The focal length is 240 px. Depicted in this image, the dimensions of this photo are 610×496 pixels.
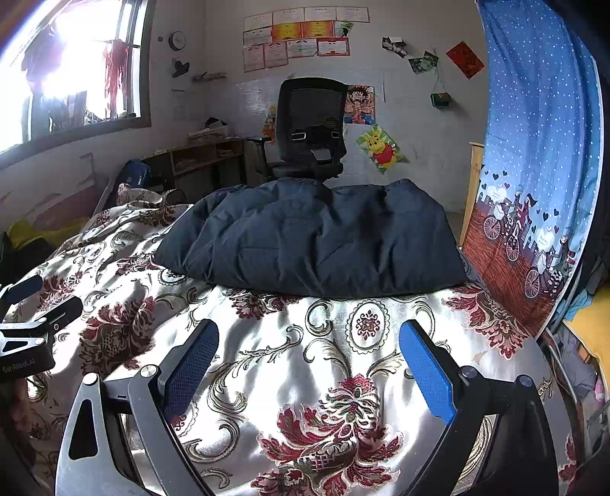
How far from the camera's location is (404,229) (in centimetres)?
32.4

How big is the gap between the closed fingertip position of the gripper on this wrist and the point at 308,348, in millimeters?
189

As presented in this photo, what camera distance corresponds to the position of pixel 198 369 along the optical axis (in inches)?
3.30

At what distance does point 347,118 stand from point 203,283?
6.173 feet

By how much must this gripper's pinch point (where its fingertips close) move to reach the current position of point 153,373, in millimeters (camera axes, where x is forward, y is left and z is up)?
(-66, 56, -5)

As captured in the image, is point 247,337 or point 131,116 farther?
point 131,116

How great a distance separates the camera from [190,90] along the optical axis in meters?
1.463

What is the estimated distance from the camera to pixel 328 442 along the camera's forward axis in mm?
185

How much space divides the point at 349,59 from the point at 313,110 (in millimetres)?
1021

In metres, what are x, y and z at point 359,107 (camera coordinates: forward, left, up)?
(1.669, -0.445, 1.274)

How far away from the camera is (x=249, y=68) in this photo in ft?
5.127

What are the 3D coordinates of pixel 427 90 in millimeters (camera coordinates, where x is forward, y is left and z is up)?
(1461, -1051, 1463)

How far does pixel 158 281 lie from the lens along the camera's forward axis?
1.226 feet

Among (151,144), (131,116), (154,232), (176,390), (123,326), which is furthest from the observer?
(151,144)

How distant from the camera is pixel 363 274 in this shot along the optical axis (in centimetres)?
30.6

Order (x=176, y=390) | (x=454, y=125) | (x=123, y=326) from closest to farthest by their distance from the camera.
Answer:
1. (x=176, y=390)
2. (x=123, y=326)
3. (x=454, y=125)

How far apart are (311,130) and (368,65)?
111.9 centimetres

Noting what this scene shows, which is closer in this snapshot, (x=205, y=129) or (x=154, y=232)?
(x=154, y=232)

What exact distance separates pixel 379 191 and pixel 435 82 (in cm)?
196.3

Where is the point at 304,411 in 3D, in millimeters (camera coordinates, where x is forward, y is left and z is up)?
(219, 4, -170)

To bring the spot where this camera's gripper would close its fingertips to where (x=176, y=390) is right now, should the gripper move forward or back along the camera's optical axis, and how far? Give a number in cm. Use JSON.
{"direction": "back", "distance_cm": 6.5}

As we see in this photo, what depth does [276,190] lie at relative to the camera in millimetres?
447

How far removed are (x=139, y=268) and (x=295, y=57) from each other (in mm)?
2068

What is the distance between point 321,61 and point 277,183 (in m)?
1.849

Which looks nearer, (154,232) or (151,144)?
(154,232)

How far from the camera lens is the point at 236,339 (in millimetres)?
311

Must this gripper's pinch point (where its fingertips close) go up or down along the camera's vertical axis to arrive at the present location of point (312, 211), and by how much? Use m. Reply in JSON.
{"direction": "up", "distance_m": 0.111}
